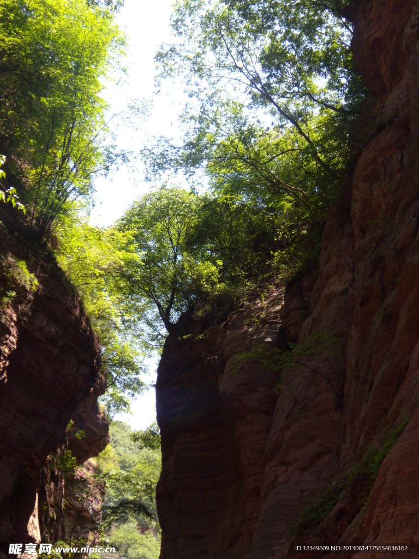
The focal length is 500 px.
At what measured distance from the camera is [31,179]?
59.7 ft

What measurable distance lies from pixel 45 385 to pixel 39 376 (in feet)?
1.58

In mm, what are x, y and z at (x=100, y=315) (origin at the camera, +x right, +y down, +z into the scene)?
(-4502, 1493, 20625)

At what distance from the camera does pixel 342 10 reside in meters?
17.9

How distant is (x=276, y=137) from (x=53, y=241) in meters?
10.5

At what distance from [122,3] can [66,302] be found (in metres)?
12.6

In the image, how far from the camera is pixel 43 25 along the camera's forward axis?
17016mm

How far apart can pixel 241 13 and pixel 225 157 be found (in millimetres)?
5396

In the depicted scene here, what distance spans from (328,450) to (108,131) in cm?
1441

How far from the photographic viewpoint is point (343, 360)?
11336 millimetres

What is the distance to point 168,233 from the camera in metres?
26.4

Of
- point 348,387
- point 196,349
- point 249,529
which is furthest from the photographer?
point 196,349

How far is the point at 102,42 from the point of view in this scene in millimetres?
18266

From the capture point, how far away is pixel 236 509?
15.7 metres

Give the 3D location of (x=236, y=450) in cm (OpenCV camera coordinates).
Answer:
(89, 562, 1652)

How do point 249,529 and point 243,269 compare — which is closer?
point 249,529

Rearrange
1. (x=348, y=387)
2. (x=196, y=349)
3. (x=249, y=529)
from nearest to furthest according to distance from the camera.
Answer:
(x=348, y=387)
(x=249, y=529)
(x=196, y=349)

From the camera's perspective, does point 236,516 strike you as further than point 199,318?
No

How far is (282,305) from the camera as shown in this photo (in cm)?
1692

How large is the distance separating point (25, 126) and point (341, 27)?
40.3ft

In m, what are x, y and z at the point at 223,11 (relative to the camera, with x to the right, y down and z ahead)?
(0.57, -10.61, 19.88)

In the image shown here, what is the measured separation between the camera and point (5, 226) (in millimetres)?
16281

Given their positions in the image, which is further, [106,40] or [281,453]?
[106,40]
